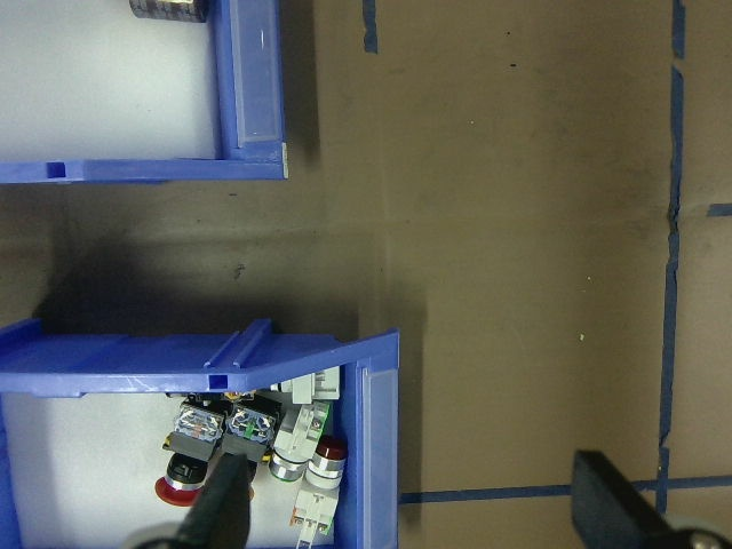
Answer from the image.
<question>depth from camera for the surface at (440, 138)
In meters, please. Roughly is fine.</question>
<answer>0.42</answer>
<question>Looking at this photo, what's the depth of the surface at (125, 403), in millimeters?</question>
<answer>423</answer>
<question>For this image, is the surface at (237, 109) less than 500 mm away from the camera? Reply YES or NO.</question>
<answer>YES</answer>
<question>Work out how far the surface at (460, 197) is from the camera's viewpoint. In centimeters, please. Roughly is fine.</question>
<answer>42</answer>
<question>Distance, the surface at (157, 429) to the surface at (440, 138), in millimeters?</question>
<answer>325</answer>
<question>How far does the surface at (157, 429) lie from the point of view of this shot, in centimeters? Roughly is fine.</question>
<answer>43</answer>
